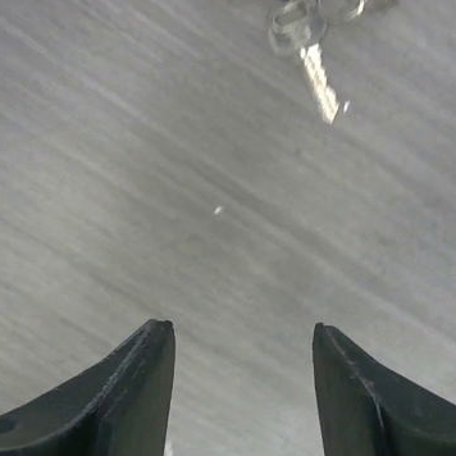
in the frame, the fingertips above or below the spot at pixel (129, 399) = above
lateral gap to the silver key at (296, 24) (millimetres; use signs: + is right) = 23
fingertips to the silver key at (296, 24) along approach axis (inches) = 6
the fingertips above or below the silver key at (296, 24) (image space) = below
